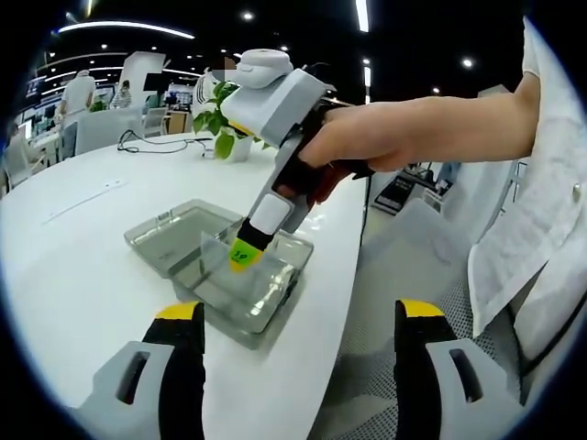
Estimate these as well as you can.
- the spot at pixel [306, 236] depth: 37.7 centimetres
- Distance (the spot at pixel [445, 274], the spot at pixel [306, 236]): 26.0 centimetres
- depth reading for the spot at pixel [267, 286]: 24.4 centimetres
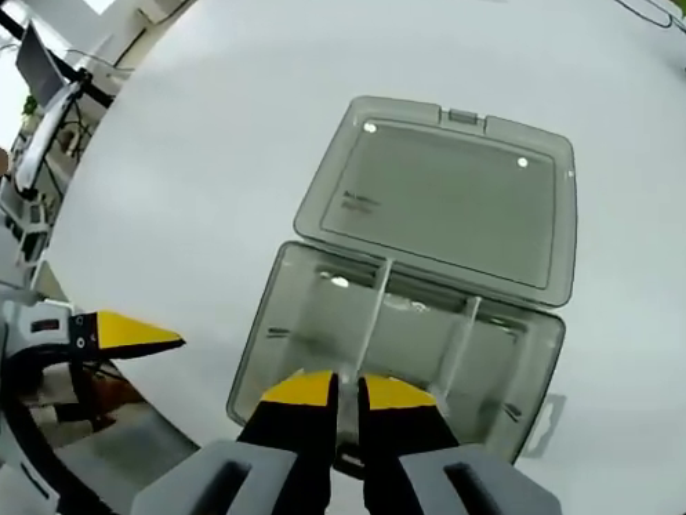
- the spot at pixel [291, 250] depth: 16.7 centimetres
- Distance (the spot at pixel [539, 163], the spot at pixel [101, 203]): 53.6 centimetres
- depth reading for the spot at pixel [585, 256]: 15.3 centimetres
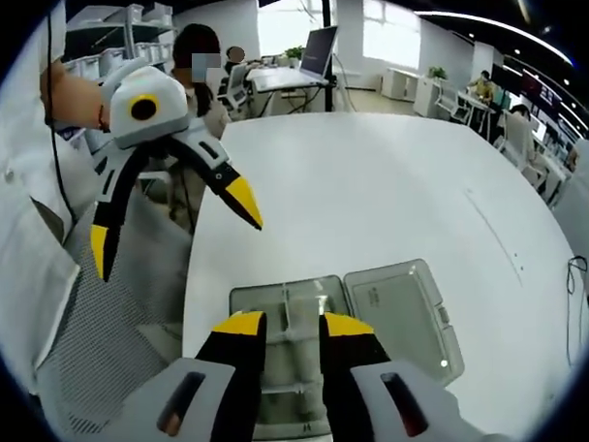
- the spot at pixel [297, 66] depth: 219.6 centimetres
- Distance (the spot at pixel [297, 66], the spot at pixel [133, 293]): 297.2 centimetres
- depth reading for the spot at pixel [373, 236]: 29.5 centimetres
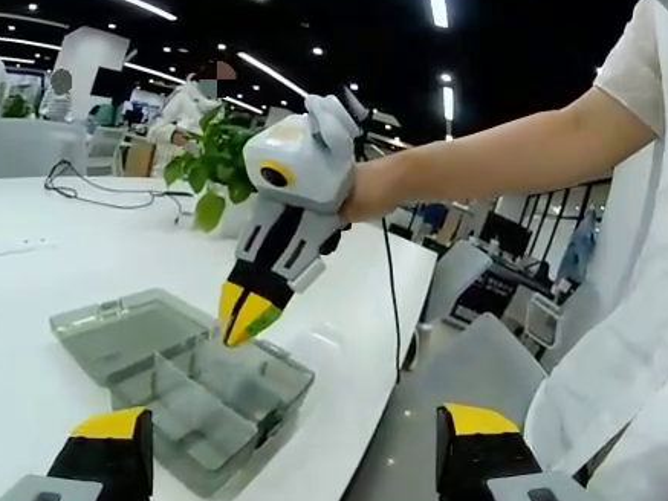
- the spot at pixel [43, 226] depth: 44.5 centimetres
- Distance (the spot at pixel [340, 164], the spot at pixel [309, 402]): 24.9 centimetres
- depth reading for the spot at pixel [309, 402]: 32.4 centimetres
